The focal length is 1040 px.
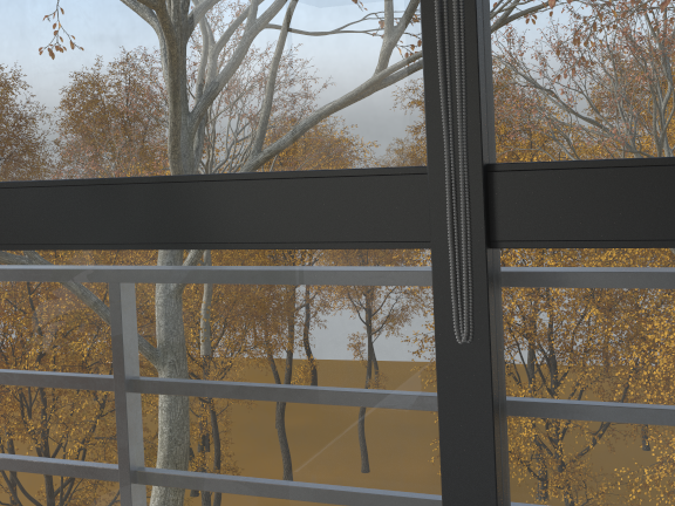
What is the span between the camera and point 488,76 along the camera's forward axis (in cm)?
472

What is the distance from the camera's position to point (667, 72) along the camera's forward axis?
105ft

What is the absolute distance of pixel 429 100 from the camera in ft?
3.74

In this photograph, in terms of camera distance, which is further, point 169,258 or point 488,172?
point 169,258

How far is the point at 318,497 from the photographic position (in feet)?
15.6

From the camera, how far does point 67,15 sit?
334 cm

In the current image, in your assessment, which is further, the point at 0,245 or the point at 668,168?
the point at 0,245

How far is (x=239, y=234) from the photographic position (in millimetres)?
1263

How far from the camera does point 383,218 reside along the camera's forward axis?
120 centimetres

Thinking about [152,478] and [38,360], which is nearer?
[152,478]

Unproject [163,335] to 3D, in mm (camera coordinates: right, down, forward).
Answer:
(-2292, 1086, 13665)

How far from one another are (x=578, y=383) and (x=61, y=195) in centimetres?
5110

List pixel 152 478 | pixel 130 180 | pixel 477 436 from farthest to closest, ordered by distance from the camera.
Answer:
1. pixel 152 478
2. pixel 130 180
3. pixel 477 436

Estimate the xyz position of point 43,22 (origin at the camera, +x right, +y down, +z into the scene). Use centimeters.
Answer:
(-98, -77, 339)

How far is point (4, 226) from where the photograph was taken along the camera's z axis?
138 cm

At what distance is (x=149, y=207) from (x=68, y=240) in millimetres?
133

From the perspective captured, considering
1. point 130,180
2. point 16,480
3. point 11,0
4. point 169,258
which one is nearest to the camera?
point 130,180

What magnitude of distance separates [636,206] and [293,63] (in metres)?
2.18

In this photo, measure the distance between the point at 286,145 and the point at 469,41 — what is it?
11422 mm

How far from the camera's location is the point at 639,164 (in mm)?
1098

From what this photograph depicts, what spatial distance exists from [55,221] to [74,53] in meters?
2.13

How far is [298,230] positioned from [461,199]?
0.21 m

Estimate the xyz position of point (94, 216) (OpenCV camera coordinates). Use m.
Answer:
(-0.32, -0.05, 1.33)
